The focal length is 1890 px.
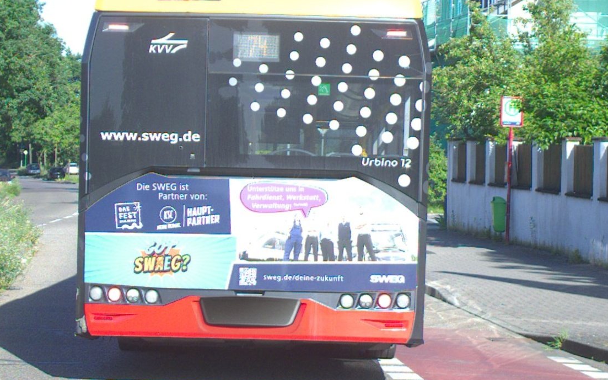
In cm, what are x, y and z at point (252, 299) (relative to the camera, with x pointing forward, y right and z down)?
(1328, -37, 76)

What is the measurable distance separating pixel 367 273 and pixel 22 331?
6.13m

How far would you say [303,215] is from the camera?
13.3 metres

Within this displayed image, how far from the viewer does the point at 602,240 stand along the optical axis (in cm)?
3295

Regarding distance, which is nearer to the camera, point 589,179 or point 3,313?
point 3,313

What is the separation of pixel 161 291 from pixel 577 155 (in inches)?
906

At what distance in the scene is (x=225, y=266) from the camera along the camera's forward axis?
13.2 metres

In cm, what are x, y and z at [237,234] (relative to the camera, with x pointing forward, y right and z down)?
(1326, -47, 31)

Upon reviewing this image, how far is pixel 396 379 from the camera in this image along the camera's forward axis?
15331 millimetres

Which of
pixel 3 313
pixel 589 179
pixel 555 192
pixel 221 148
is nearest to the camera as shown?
pixel 221 148

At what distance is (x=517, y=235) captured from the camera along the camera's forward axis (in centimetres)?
4060

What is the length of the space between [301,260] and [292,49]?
1.47 metres

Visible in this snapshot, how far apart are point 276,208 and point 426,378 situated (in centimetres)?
290

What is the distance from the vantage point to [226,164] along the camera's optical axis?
1328 cm

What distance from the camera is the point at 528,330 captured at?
69.7 ft

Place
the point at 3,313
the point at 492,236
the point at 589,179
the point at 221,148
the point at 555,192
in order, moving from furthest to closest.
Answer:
the point at 492,236 > the point at 555,192 > the point at 589,179 > the point at 3,313 > the point at 221,148

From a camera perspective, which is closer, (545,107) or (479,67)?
(545,107)

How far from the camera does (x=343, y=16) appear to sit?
13.3 m

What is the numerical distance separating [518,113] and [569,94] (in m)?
4.33

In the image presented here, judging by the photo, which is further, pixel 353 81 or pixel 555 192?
pixel 555 192

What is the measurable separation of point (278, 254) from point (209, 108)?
3.68ft

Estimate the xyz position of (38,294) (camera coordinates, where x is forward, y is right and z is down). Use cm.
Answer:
(2337, -330, 129)

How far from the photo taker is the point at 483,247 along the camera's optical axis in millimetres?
37054
